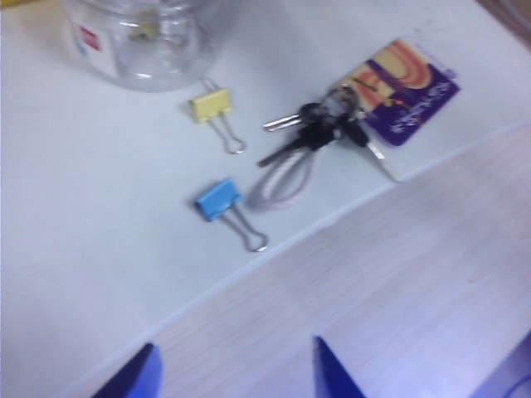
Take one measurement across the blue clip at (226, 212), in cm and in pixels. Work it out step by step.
Real size ~ 4.5 cm
Edges: (211, 188), (251, 250)
Size in the image = sqrt((251 - 211)**2 + (250 - 188)**2) = 74 px
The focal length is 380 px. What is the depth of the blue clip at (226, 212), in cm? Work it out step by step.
Distance = focal length * real size / size in the image = 380 * 4.5 / 74 = 23.1 cm
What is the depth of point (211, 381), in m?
0.25
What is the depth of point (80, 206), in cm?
21.8
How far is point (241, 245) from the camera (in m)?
0.23
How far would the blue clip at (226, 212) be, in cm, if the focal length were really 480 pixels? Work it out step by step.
Distance = focal length * real size / size in the image = 480 * 4.5 / 74 = 29.2 cm
